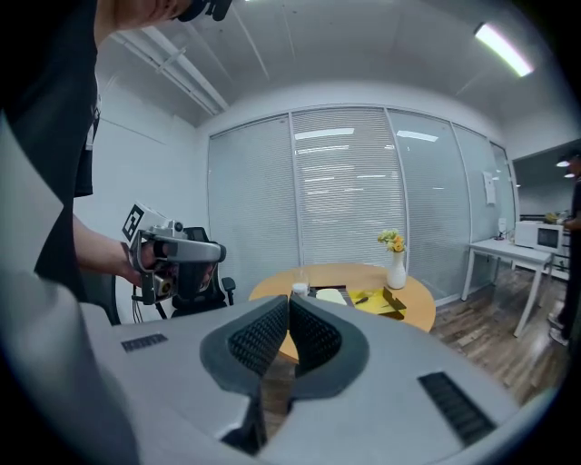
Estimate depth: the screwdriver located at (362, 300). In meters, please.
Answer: roughly 0.55 metres
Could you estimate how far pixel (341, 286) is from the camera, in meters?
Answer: roughly 0.60 metres
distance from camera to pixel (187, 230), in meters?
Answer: roughly 1.10 metres
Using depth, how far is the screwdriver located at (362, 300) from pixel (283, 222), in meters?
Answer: roughly 1.00 metres
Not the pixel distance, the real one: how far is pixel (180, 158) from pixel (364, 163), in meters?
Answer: roughly 2.14 metres
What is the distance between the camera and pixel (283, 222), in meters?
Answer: roughly 1.37 metres
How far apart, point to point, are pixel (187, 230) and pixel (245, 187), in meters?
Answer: roughly 0.74 metres
